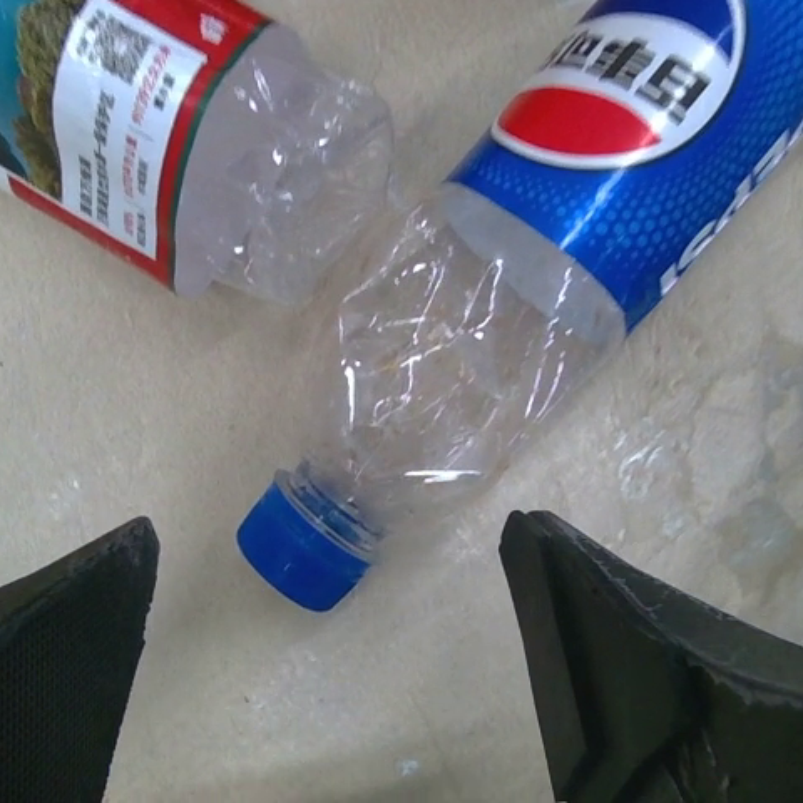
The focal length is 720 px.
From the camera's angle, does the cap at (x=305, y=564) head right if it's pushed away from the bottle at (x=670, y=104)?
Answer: no
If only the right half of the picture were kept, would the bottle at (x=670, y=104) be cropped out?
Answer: no
